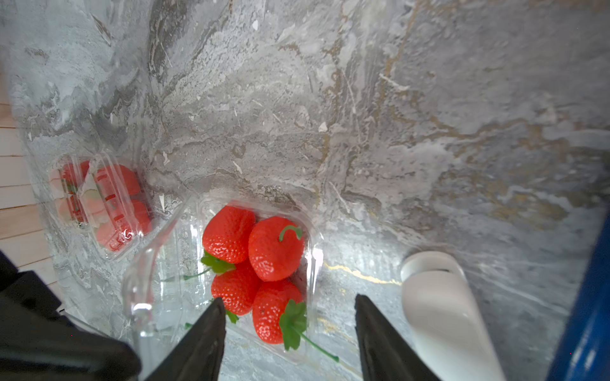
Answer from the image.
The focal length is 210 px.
Prompt: Side of the container near x=166, y=300 with respect to the end effector: left or right?
Response: Left

Prompt: Side of the red strawberry near x=227, y=230 with respect to the end effector: left or right?
Response: Left

Prompt: Report the distance the red strawberry near x=227, y=230 lies ahead of the fingertips along the gripper's heading. [metres] Round it.
Response: About 0.07 m

Prompt: What is the remaining forward travel for the fingers to reach the container near x=166, y=300 (metres)? Round it.
Response: About 0.12 m

